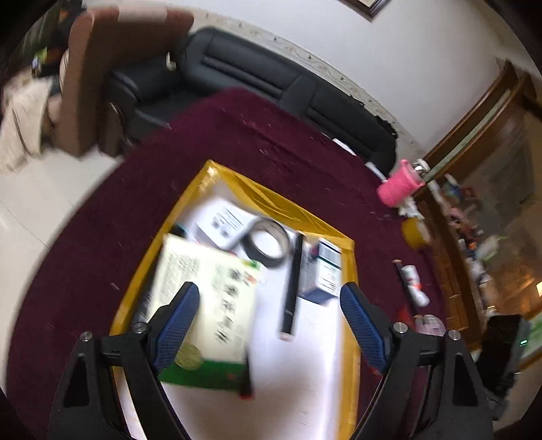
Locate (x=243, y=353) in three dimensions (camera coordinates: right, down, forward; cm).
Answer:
(-1.9, 8.7, 12.4)

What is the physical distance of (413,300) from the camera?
0.378 metres

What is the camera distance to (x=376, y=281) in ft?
1.127

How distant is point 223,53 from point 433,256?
1599mm

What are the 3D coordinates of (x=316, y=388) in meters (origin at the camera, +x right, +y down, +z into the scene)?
(0.051, 0.178, 0.176)

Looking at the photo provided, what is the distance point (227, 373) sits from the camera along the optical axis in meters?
0.115

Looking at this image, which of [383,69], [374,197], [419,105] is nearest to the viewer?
[374,197]

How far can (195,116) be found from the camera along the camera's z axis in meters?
0.329

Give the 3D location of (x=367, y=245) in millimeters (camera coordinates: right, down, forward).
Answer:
(195, 37, 389)

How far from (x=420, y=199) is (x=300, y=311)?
1.597 metres

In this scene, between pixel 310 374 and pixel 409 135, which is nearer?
pixel 310 374

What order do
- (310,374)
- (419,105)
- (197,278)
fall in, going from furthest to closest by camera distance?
(419,105)
(310,374)
(197,278)

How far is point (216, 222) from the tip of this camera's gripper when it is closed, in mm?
101

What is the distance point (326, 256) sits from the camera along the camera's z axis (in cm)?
24.9

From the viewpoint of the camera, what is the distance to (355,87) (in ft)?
4.169

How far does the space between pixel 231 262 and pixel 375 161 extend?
1.654 meters

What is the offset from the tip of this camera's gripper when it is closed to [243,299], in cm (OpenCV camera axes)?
(-1.8, 1.4, 0.4)

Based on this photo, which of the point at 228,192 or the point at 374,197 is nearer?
the point at 228,192

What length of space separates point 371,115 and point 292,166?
141.6 centimetres

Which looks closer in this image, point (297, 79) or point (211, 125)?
point (211, 125)

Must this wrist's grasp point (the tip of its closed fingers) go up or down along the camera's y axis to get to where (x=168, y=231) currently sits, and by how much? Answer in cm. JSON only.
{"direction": "up", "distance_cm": 3.1}

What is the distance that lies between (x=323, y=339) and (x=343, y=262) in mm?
112

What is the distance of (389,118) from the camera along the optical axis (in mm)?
1397

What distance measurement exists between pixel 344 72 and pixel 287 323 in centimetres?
171.7

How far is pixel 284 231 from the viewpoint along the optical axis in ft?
0.855

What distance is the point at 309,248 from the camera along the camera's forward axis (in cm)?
27.7

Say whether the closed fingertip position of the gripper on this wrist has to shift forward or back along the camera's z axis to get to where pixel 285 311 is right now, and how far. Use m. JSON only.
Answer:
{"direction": "forward", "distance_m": 0.080}
